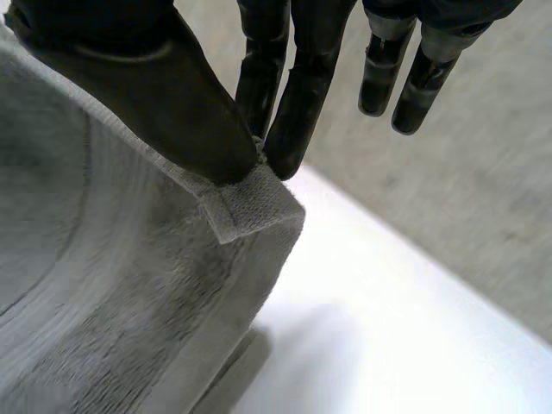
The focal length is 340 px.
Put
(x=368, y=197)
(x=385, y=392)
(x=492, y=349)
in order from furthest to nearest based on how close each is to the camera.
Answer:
(x=368, y=197) → (x=492, y=349) → (x=385, y=392)

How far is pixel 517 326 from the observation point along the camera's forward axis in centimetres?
52.4

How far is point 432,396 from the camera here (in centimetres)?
35.8

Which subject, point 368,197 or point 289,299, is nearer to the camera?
point 289,299

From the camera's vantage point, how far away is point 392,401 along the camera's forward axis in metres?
0.340

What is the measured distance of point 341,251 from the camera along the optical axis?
1.652 feet

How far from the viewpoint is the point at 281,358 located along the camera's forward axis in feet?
1.106

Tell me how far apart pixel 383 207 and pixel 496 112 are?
0.233 meters

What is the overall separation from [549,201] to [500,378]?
0.262 m

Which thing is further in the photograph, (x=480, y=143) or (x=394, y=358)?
(x=480, y=143)

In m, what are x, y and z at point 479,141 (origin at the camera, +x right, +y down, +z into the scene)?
(0.325, -0.098, 0.532)

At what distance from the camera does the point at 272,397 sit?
0.305 meters

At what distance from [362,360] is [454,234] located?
0.313 m

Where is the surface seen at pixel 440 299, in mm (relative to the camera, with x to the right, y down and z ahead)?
(248, 142, 501)

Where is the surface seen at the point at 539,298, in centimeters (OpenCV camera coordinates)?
(40.6, 14.4, 51.2)

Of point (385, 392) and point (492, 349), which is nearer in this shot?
point (385, 392)

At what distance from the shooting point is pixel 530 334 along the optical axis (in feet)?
1.706

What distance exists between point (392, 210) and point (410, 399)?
0.346 metres

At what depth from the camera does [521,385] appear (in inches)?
16.45

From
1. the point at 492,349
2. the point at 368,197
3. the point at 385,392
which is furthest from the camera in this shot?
the point at 368,197

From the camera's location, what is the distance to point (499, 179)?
52.3 cm

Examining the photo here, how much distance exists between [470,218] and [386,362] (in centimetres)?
30.6

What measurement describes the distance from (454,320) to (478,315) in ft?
0.211
